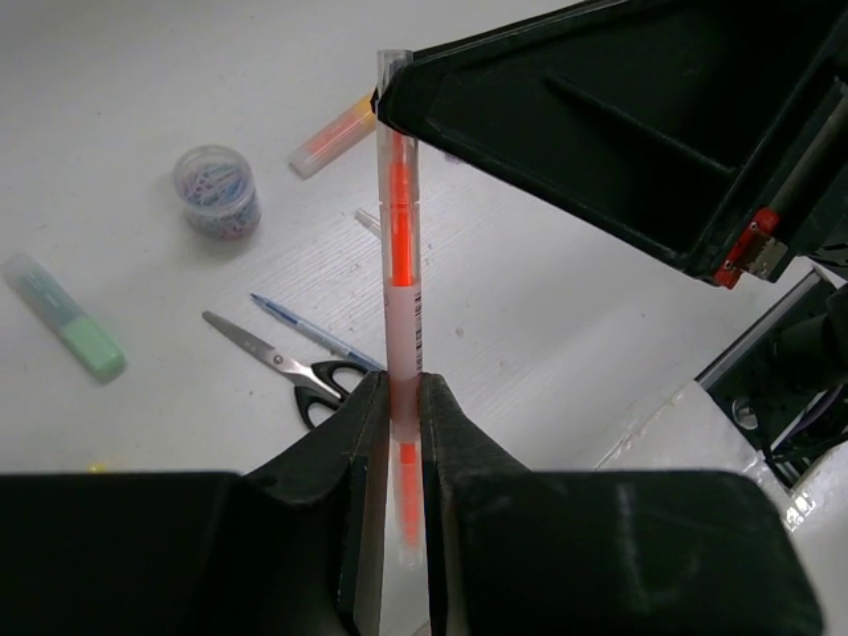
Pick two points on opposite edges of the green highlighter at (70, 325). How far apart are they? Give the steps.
Physical size ≈ 12.0 cm
Opposite edges: (8, 260), (118, 374)
Apparent size = sqrt((118 - 8)^2 + (374 - 260)^2) = 158 px
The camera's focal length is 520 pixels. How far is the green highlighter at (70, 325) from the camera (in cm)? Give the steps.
Distance from the camera = focal length * physical size / apparent size = 520 * 12.0 / 158 = 39.5 cm
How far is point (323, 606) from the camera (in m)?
0.062
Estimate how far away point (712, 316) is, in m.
0.496
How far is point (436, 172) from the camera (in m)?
0.488
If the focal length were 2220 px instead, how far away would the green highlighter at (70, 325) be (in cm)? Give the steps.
Distance from the camera = focal length * physical size / apparent size = 2220 * 12.0 / 158 = 168.6 cm
